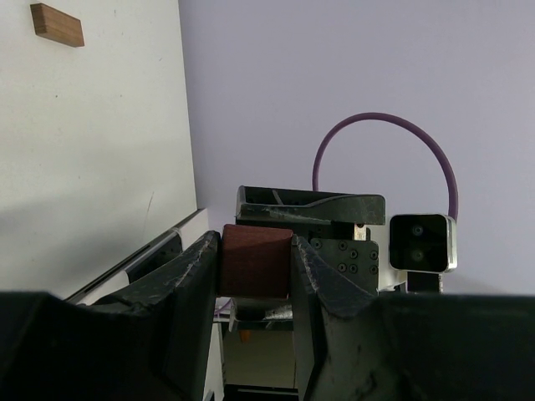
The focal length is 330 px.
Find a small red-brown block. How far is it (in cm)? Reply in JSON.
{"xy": [255, 258], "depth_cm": 14.3}
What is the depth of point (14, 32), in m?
0.324
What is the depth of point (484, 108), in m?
0.727
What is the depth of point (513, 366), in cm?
3.0
